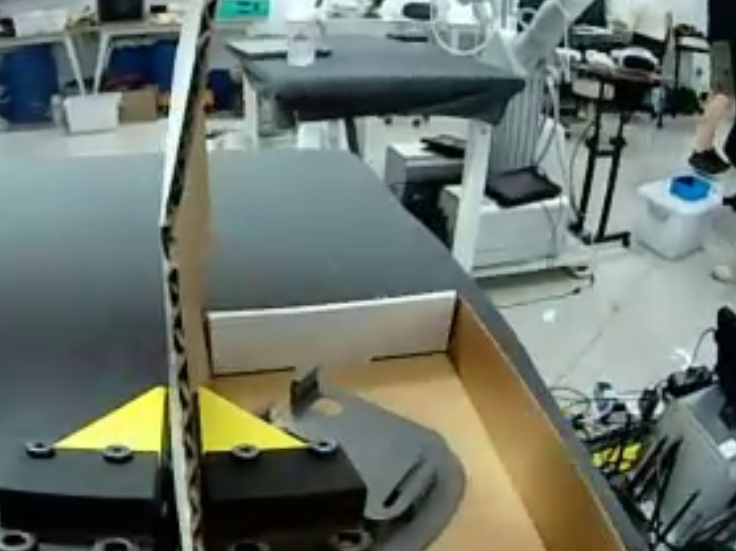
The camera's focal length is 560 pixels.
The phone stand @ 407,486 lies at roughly 210 millimetres from the camera.
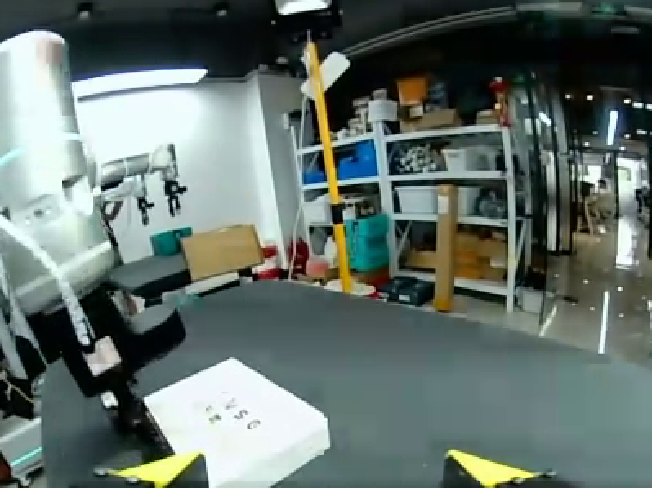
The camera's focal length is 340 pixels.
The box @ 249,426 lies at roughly 301 millimetres from the camera.
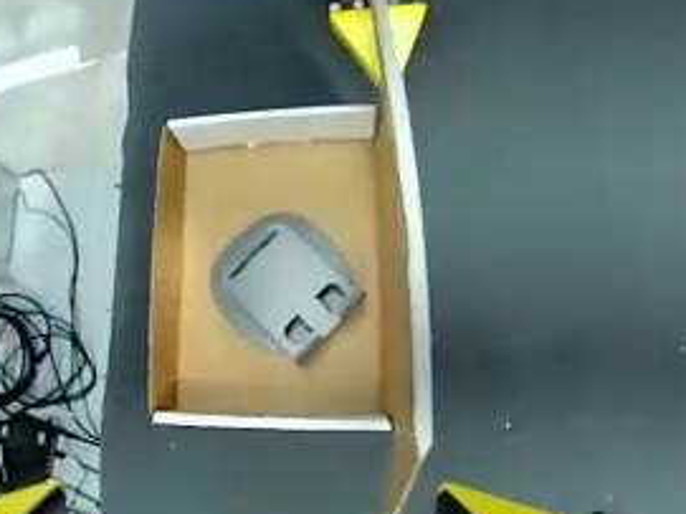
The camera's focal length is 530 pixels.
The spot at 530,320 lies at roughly 344 millimetres from the camera.
